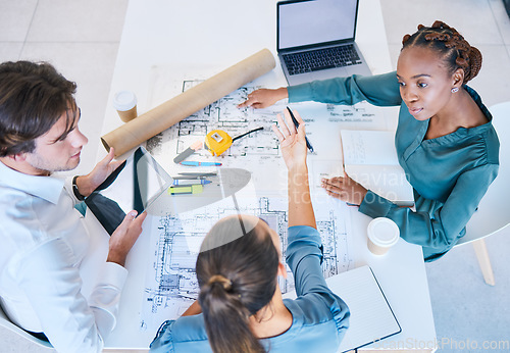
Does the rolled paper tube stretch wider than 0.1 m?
Nope
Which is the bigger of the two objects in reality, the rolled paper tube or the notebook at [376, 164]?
The rolled paper tube
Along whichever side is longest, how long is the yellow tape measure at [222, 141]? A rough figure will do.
0.2 m
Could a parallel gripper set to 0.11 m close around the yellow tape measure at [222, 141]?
Yep
